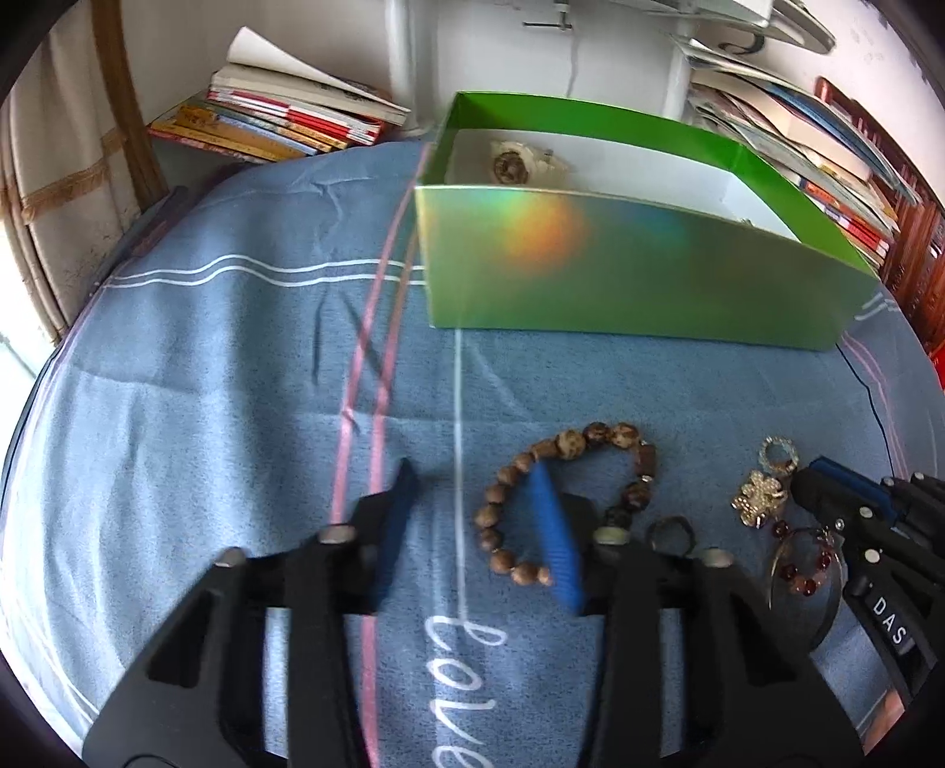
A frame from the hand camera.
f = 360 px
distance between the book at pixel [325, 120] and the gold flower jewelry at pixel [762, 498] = 17.7 inches
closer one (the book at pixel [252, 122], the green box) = the green box
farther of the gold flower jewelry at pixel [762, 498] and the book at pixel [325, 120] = the book
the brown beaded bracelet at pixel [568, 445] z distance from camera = 5.0 inches
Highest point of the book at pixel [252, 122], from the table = 3.5 inches
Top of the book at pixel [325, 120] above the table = 3.4 inches
